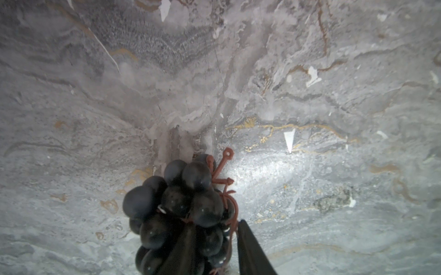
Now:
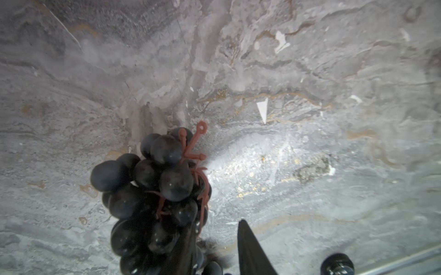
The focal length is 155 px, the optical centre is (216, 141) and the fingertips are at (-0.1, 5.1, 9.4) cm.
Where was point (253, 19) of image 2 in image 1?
[287, 53]
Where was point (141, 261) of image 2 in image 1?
out of view
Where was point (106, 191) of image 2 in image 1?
[135, 218]
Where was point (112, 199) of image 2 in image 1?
[144, 227]
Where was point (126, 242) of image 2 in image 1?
[154, 271]
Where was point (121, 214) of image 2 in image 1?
[152, 245]
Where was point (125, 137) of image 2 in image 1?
[151, 157]
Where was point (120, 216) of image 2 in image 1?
[151, 246]
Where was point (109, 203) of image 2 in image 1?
[140, 231]
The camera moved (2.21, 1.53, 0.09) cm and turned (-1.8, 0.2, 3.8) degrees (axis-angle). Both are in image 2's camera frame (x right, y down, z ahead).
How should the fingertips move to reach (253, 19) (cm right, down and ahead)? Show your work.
Same point in image 1: (287, 53)
Lens distortion: small
With the camera's turn undone = (287, 53) rotated by (1.8, -0.2, -3.8) degrees = (281, 42)
Shift in x = 281 - 253 = 28 px
Pixels from centre = 281 - 216 = 65 px
Depth = (focal length * move right - pixels from centre * move ahead) / shift = (155 * 2.21 - 65 * 0.09) / 28 = (342.55 - 5.85) / 28 = 336.7 / 28 = 12.0 cm
Right of the camera: about 2.9 cm
Down from the camera: about -8.9 cm
From the fingertips = (right, down, depth) - fingertips = (2.9, -8.9, 12.0) - (-0.1, 5.1, 9.4) = (3.0, -14.0, 2.6) cm
Is that point where the fingertips would close? no
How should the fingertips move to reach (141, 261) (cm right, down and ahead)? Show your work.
Same point in image 1: out of view, so can't triangulate
Depth: about 9.3 cm
Right of the camera: about -4.5 cm
Down from the camera: about 6.8 cm
From the fingertips = (right, down, depth) - fingertips = (-4.5, 6.8, 9.3) - (-0.1, 5.1, 9.4) = (-4.4, 1.7, -0.1) cm
Is that point where the fingertips would close? maybe
